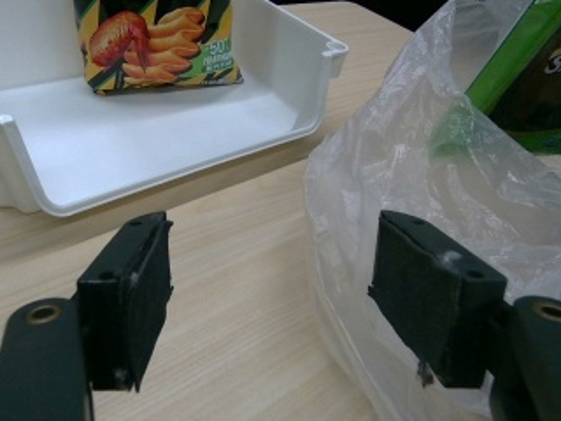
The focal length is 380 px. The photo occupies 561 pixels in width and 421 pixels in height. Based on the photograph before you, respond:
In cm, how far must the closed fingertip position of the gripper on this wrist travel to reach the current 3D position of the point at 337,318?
8.5

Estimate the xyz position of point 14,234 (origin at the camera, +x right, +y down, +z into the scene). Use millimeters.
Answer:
(-167, 15, 223)

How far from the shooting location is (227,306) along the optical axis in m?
0.223

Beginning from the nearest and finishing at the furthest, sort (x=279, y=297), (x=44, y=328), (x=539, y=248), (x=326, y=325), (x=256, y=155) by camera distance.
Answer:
(x=44, y=328) < (x=539, y=248) < (x=326, y=325) < (x=279, y=297) < (x=256, y=155)

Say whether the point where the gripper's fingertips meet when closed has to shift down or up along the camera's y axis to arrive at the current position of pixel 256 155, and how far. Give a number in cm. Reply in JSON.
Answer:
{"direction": "up", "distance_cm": 5.6}

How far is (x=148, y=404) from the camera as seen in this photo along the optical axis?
0.579 feet

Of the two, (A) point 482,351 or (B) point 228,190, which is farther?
(B) point 228,190

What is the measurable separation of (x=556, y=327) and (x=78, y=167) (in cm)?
29.1

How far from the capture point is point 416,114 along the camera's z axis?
0.170 meters

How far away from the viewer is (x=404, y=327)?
0.092 m

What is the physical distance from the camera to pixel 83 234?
23.5 centimetres

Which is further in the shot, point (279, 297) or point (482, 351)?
point (279, 297)

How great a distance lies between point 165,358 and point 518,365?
169 mm

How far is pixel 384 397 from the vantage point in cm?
17.8

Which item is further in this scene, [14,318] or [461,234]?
[461,234]

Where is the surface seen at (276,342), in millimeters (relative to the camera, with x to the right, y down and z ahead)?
(-3, 74, 214)

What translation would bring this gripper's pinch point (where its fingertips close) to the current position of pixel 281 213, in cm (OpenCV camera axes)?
(0.2, -0.6, 17.4)

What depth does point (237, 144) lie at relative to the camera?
0.333 metres

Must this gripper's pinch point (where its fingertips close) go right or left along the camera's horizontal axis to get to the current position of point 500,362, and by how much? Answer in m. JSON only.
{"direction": "right", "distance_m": 0.041}

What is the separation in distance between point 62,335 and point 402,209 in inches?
5.56

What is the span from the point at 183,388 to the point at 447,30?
0.207m

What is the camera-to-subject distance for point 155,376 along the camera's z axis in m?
0.186

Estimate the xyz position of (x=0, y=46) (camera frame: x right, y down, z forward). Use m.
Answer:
(-0.241, -0.142, 0.303)

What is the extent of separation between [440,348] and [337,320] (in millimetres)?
106

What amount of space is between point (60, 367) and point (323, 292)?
150mm

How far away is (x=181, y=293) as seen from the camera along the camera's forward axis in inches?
8.71

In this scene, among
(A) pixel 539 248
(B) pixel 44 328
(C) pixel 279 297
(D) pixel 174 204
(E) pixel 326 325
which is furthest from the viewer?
(D) pixel 174 204
